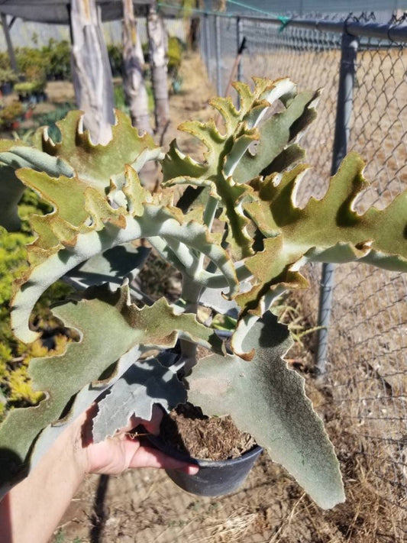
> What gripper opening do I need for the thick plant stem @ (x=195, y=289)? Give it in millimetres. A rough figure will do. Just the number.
25
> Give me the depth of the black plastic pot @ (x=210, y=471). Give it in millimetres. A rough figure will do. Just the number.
1106
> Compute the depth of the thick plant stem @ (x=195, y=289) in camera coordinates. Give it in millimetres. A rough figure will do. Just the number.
888
